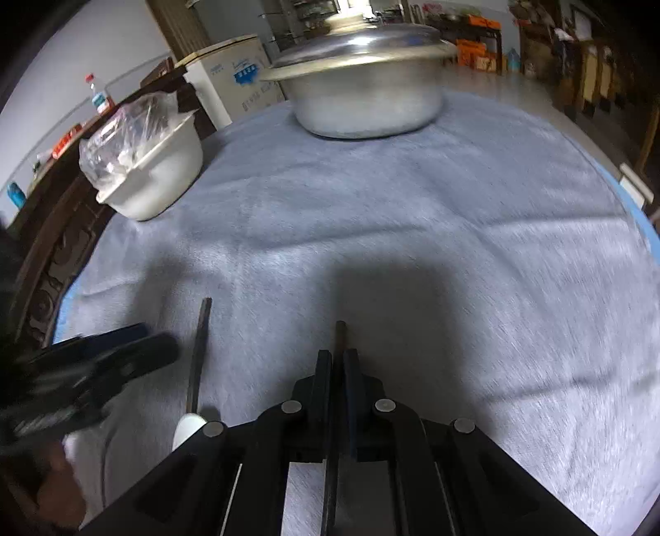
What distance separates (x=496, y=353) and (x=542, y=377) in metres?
0.029

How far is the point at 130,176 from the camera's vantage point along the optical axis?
19.1 centimetres

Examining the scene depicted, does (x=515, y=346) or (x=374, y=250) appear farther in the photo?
(x=374, y=250)

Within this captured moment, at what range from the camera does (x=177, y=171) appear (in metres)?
0.244

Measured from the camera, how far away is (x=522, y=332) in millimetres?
99

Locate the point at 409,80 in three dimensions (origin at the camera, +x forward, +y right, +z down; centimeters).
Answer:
(15.4, 6.4, -18.0)

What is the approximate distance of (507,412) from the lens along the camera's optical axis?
8.4 centimetres

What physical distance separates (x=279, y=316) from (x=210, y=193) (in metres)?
0.181

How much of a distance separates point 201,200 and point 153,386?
18.9 cm

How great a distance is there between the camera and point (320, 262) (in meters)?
0.149

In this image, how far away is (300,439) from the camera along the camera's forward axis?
0.065 metres

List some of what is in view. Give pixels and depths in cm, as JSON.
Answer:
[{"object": "plastic-wrapped white bowl", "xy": [161, 182], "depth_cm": 23.2}, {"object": "grey cloth", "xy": [454, 248], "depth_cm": 13.1}, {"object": "grey cloth-covered round table", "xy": [474, 256], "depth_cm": 12.6}]

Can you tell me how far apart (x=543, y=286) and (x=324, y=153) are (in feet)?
0.675

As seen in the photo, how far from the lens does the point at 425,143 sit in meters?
0.188

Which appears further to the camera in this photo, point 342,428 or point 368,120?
point 368,120

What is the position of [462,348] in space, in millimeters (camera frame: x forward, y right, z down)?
(105, 59, 27)

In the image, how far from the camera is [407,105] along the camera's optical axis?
0.581 feet

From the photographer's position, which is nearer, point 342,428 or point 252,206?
point 342,428
